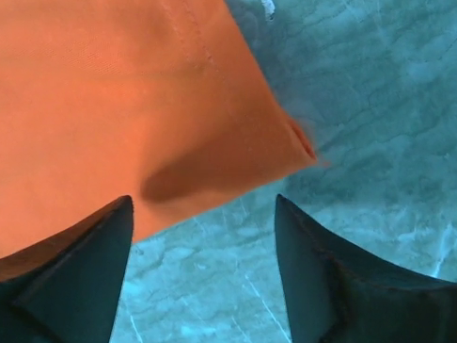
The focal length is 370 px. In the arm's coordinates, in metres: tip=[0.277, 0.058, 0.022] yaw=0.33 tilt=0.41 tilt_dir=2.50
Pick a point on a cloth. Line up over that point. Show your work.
Cloth: pixel (83, 72)
Going straight down, the gripper lands at: (209, 192)
Error right in the image ≈ -0.050 m
Error up in the image ≈ 0.048 m
Image right, in the arm's axes = (cos(yaw), sin(yaw)) = (cos(0.33), sin(0.33)) = (0.946, 0.324)
Image up, in the arm's axes = (-sin(yaw), cos(yaw)) = (-0.324, 0.946)
Move = error right × image right + error up × image up = -0.050 × (0.946, 0.324) + 0.048 × (-0.324, 0.946) = (-0.063, 0.029) m
New position = tip + move = (0.277, 0.058) + (-0.063, 0.029) = (0.214, 0.087) m
Length of the move = √((-0.063)² + 0.029²) = 0.069 m
Already lined up (within 0.02 m)? 0.069 ≥ 0.02, so no
